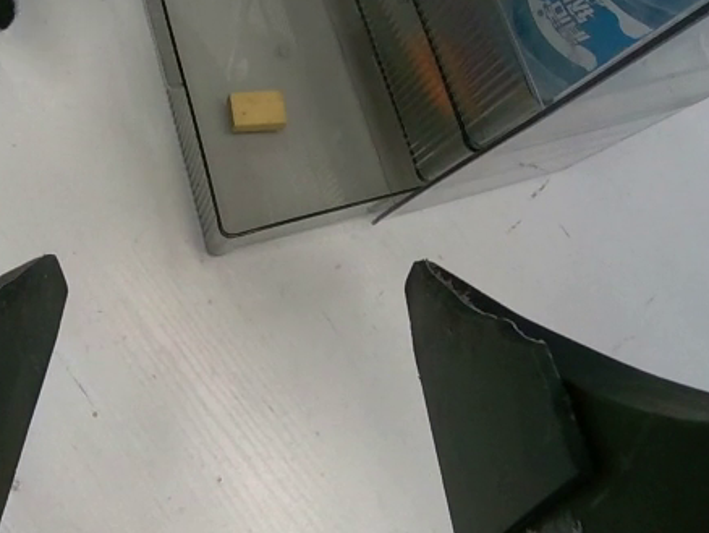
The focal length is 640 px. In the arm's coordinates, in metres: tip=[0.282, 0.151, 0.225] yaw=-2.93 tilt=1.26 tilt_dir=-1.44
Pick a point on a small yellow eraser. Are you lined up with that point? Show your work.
Small yellow eraser: pixel (258, 110)
Where the gripper would land, going straight down: (152, 371)
Error right in the image ≈ 0.051 m
Error up in the image ≈ 0.150 m
Image right, in the arm's axes = (cos(yaw), sin(yaw)) = (cos(-2.93), sin(-2.93)) = (-0.978, -0.210)
Image up, in the arm's axes = (-sin(yaw), cos(yaw)) = (0.210, -0.978)
Move = error right * image right + error up * image up = 0.051 * (-0.978, -0.210) + 0.150 * (0.210, -0.978) = (-0.018, -0.157) m
Target = tip + move = (0.282, 0.151) + (-0.018, -0.157) = (0.264, -0.006) m
Distance to move = sqrt((-0.018)^2 + (-0.157)^2) = 0.158 m
Lined up (within 0.02 m)? 0.158 >= 0.02, so no
